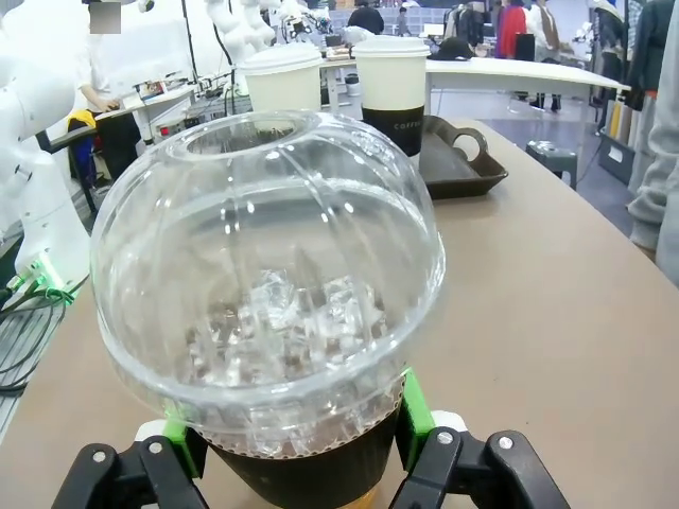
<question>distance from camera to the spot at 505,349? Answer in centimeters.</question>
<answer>24.3 centimeters</answer>
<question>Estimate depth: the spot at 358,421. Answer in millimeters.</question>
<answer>85 millimeters</answer>
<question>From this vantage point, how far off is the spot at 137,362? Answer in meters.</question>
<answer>0.068 meters</answer>
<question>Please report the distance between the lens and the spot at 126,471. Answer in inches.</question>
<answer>3.1 inches</answer>
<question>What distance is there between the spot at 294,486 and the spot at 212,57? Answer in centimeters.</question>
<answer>262.3 centimeters</answer>
